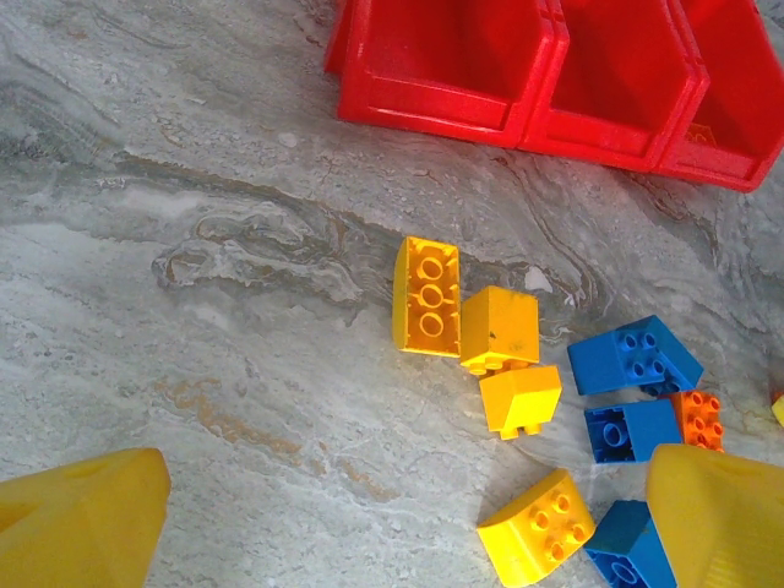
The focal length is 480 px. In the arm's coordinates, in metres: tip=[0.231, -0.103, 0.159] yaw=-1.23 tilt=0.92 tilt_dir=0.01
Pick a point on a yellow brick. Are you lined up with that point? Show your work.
Yellow brick: at (529, 538)
Going straight down, the gripper lands at: (280, 489)
Error right in the picture ≈ 0.119 m
Error up in the picture ≈ -0.022 m
Picture right, in the arm's axes = (cos(yaw), sin(yaw)) = (cos(-1.23), sin(-1.23)) = (0.334, -0.942)
Picture up, in the arm's axes = (-sin(yaw), cos(yaw)) = (0.942, 0.334)
Move = error right × picture right + error up × picture up = 0.119 × (0.334, -0.942) + (-0.022) × (0.942, 0.334) = (0.019, -0.119) m
New position = tip + move = (0.231, -0.103) + (0.019, -0.119) = (0.250, -0.222) m
Distance to move = √(0.019² + (-0.119)²) = 0.121 m
Lined up (within 0.02 m)? 0.121 ≥ 0.02, so no
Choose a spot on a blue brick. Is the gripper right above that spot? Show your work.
Blue brick: at (641, 354)
Going straight down, the gripper lands at: (280, 489)
Error right in the picture ≈ 0.193 m
Error up in the picture ≈ 0.073 m
Picture right, in the arm's axes = (cos(yaw), sin(yaw)) = (cos(-1.23), sin(-1.23)) = (0.334, -0.942)
Picture up, in the arm's axes = (-sin(yaw), cos(yaw)) = (0.942, 0.334)
Move = error right × picture right + error up × picture up = 0.193 × (0.334, -0.942) + 0.073 × (0.942, 0.334) = (0.133, -0.157) m
New position = tip + move = (0.231, -0.103) + (0.133, -0.157) = (0.364, -0.260) m
Distance to move = √(0.133² + (-0.157)²) = 0.206 m
Lined up (within 0.02 m)? 0.206 ≥ 0.02, so no
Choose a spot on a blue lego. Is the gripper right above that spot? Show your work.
Blue lego: at (625, 431)
Going straight down, the gripper lands at: (280, 489)
Error right in the picture ≈ 0.187 m
Error up in the picture ≈ 0.030 m
Picture right, in the arm's axes = (cos(yaw), sin(yaw)) = (cos(-1.23), sin(-1.23)) = (0.334, -0.942)
Picture up, in the arm's axes = (-sin(yaw), cos(yaw)) = (0.942, 0.334)
Move = error right × picture right + error up × picture up = 0.187 × (0.334, -0.942) + 0.030 × (0.942, 0.334) = (0.091, -0.166) m
New position = tip + move = (0.231, -0.103) + (0.091, -0.166) = (0.322, -0.269) m
Distance to move = √(0.091² + (-0.166)²) = 0.189 m
Lined up (within 0.02 m)? 0.189 ≥ 0.02, so no
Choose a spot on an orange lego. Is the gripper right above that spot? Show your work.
Orange lego: at (695, 407)
Going straight down, the gripper lands at: (280, 489)
Error right in the picture ≈ 0.253 m
Error up in the picture ≈ 0.049 m
Picture right, in the arm's axes = (cos(yaw), sin(yaw)) = (cos(-1.23), sin(-1.23)) = (0.334, -0.942)
Picture up, in the arm's axes = (-sin(yaw), cos(yaw)) = (0.942, 0.334)
Move = error right × picture right + error up × picture up = 0.253 × (0.334, -0.942) + 0.049 × (0.942, 0.334) = (0.131, -0.222) m
New position = tip + move = (0.231, -0.103) + (0.131, -0.222) = (0.362, -0.325) m
Distance to move = √(0.131² + (-0.222)²) = 0.258 m
Lined up (within 0.02 m)? 0.258 ≥ 0.02, so no
